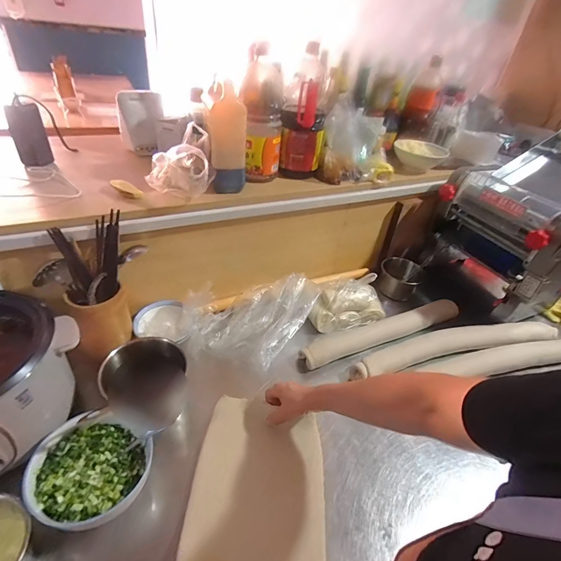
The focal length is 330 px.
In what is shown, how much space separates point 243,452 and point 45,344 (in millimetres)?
387

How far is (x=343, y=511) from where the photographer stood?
564 mm

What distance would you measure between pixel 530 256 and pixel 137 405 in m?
0.949

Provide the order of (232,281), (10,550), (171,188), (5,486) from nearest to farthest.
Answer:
1. (10,550)
2. (5,486)
3. (171,188)
4. (232,281)

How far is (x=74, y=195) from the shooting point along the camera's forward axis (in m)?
0.693

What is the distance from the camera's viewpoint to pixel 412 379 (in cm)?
46.7

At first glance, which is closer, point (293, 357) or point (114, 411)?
point (114, 411)

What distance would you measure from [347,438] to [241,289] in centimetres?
48.8

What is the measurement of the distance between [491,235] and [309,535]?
2.900 ft

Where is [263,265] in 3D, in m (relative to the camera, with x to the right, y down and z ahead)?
(-0.050, -0.043, 0.967)

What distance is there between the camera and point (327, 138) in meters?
0.846

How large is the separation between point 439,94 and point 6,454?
1.484 metres

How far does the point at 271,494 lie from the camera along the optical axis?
569mm

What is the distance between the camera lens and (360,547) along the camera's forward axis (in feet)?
1.732

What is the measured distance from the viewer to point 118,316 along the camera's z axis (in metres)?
0.696

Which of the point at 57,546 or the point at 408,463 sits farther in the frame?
the point at 408,463

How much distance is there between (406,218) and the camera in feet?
3.521

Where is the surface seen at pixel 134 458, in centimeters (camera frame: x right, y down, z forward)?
(-24.1, 29.3, 55.0)

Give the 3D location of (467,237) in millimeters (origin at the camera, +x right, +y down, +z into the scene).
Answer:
(597, -137, 1071)

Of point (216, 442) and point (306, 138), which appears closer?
point (216, 442)

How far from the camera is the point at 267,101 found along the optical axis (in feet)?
2.507

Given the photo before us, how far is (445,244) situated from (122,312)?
1.010 meters

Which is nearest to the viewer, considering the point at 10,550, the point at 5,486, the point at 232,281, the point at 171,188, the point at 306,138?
the point at 10,550
